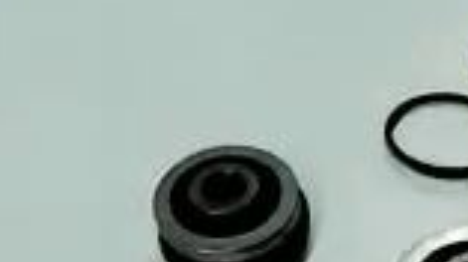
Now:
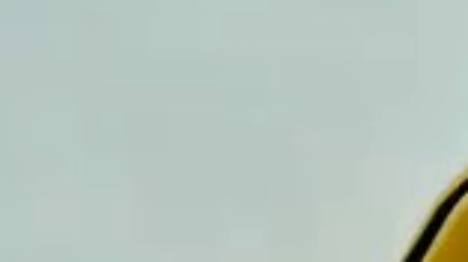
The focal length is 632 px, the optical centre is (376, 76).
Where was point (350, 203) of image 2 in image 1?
[234, 94]
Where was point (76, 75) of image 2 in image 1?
[34, 14]
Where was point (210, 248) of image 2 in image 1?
[122, 124]
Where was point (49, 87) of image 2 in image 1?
[12, 23]
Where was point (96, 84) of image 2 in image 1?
[50, 19]
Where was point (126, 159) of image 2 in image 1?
[67, 68]
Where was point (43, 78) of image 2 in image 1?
[7, 17]
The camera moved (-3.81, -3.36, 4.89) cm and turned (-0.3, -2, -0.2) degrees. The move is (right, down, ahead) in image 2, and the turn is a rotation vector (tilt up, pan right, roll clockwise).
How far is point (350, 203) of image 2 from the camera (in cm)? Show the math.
Same point in image 1: (234, 94)
Lens distortion: small
Corrected for the turn = (234, 94) rotated by (0.3, 2, 0.2) degrees = (257, 90)
Shift in y = 90 - 203 = -113 px
Pixels from centre = 90 - 76 = 14 px
Depth = (focal length * move down - pixels from centre * move ahead) / shift = (632 * (-3.36) - 14 * 4.89) / (-113) = (-2123.52 - 68.46) / (-113) = -2191.98 / (-113) = 19.4 cm
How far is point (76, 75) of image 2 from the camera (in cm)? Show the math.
Same point in image 1: (34, 14)
Lens distortion: too large to triangulate
Depth by eye ~ 24.3 cm
